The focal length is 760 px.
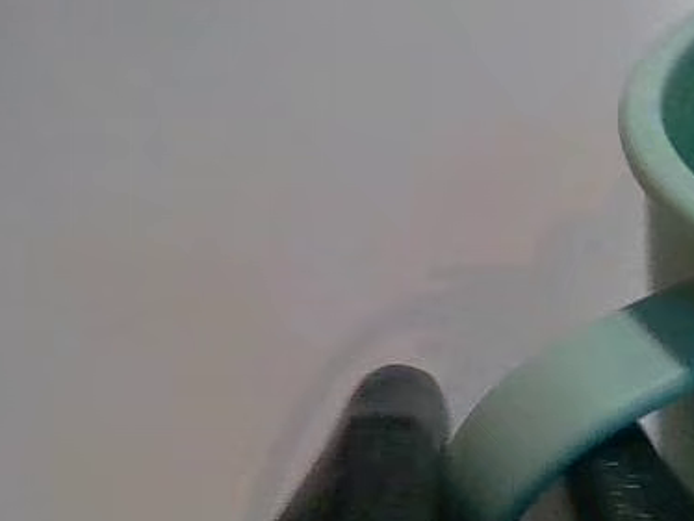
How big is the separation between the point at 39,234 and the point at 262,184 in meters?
0.079

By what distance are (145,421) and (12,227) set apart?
115 mm

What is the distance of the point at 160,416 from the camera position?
7.40 inches

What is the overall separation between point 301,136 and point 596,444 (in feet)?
0.654

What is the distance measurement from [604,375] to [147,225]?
197 mm

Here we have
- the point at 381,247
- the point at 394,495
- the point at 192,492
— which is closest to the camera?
the point at 394,495

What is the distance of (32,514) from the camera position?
17.9 cm

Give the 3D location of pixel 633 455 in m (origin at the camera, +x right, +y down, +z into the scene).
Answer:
(0.027, 0.018, 0.067)

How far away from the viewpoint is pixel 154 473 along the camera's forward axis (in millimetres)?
176

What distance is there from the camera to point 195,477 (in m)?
0.172

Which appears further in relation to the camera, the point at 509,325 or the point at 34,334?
the point at 34,334

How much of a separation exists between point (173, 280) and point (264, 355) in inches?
1.81

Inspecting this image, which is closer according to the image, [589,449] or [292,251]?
[589,449]

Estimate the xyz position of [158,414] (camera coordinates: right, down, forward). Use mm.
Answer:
(-46, 38, 189)

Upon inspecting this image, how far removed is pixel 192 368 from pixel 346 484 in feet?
0.441

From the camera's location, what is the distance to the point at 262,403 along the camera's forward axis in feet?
0.595

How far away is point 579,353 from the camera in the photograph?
0.245 ft

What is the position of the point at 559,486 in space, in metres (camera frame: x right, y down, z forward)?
(0.020, 0.022, 0.069)

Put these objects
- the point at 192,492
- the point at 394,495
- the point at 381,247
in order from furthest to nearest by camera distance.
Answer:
the point at 381,247 > the point at 192,492 > the point at 394,495

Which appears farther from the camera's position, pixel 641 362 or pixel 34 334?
pixel 34 334

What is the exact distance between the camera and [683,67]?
94 mm

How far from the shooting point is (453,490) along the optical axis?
0.246 feet

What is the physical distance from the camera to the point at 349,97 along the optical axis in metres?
0.262
